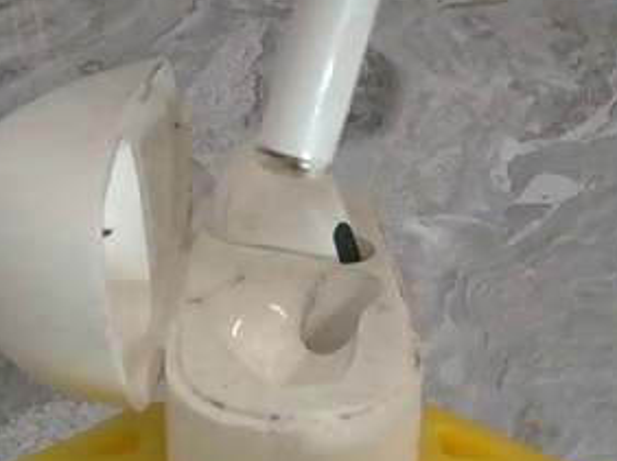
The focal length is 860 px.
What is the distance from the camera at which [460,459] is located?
78 mm

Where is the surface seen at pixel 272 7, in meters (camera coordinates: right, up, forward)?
(-0.022, 0.133, 0.503)

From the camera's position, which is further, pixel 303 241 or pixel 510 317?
pixel 510 317

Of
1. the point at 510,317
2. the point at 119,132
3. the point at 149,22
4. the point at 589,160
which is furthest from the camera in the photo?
the point at 149,22

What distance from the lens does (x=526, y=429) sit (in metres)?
0.29

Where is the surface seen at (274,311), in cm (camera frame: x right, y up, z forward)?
(-0.3, -0.7, 7.6)

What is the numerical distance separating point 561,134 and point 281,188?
0.37 meters

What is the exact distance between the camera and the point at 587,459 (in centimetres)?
28.5

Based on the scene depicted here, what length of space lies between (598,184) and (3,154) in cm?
36.7

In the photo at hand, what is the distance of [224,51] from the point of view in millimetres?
459

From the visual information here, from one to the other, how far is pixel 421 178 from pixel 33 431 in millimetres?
199

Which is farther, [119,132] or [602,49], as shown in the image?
[602,49]

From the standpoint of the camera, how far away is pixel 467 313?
0.33m

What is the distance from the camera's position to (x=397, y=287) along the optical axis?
80mm

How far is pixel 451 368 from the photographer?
1.014 feet

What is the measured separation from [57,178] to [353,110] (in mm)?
371

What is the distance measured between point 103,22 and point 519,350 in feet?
0.97

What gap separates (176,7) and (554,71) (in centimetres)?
22.0

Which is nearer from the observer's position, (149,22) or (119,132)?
(119,132)

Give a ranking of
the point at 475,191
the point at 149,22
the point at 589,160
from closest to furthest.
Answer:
the point at 475,191, the point at 589,160, the point at 149,22

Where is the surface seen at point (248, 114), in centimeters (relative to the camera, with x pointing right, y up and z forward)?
(-3.0, 5.7, 41.6)

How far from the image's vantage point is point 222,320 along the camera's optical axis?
2.86 inches

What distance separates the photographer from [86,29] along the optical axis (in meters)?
0.47
